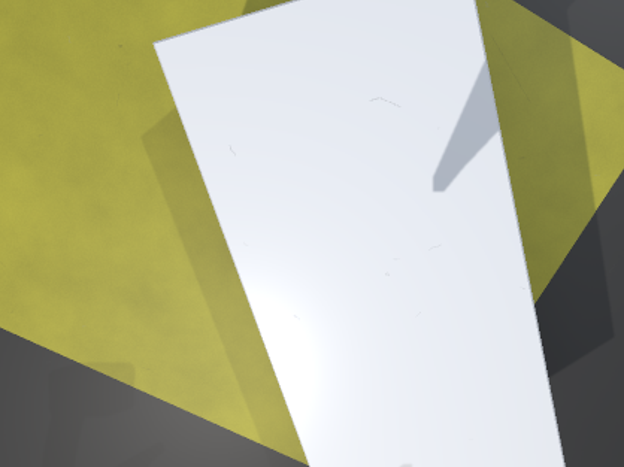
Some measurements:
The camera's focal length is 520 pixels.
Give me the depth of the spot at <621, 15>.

9.4 inches.

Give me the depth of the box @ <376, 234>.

7.9 inches.

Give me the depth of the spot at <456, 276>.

7.8 inches.

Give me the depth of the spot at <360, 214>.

7.9 inches.

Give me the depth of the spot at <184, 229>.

11.6 inches.

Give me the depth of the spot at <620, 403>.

10.8 inches.

